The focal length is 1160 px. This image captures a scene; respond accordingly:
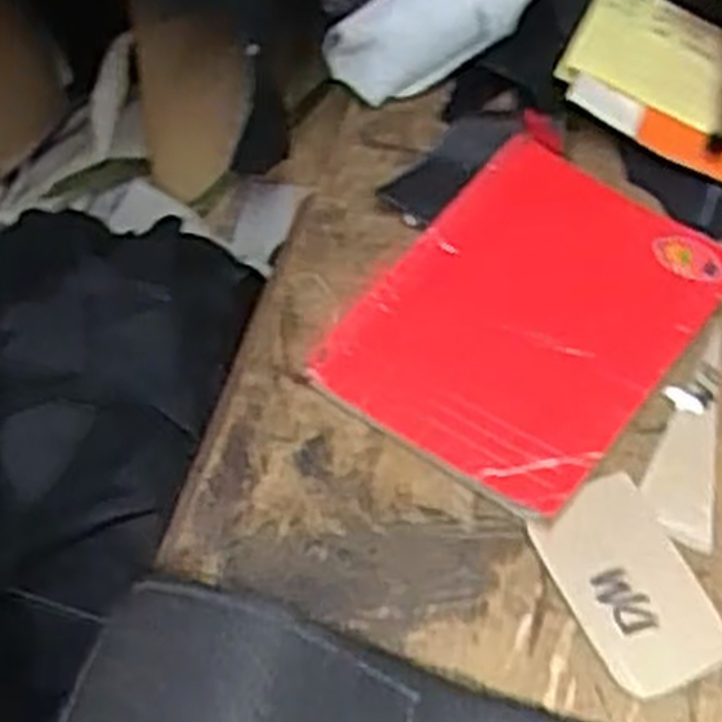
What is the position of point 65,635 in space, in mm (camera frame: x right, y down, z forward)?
(-194, 180, 766)

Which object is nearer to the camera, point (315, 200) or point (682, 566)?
point (682, 566)

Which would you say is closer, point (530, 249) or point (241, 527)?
point (241, 527)

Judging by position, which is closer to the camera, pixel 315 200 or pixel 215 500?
pixel 215 500

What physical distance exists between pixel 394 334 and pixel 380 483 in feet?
0.281

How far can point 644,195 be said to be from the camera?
0.647 m

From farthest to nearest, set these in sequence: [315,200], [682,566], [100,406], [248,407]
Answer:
1. [100,406]
2. [315,200]
3. [248,407]
4. [682,566]

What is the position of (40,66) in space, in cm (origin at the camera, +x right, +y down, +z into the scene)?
(-30.2, -27.7, 111.6)

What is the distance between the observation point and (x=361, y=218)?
64.1 cm

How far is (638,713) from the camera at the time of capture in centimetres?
47.4

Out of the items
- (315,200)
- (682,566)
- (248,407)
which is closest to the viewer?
(682,566)

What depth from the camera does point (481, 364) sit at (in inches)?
22.46

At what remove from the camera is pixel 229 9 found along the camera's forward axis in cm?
80.4

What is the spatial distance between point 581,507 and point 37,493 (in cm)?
37.6

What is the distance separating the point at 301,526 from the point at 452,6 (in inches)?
12.93

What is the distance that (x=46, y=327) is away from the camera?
0.774m

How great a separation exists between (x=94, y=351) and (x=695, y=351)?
0.390 meters

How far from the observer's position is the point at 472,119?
67.2cm

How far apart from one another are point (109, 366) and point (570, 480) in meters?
0.355

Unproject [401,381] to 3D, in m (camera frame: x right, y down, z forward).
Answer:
(0.020, 0.010, 0.570)

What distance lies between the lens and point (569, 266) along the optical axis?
0.603 metres

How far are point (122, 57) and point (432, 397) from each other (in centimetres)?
76.8

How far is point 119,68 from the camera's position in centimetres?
120.7
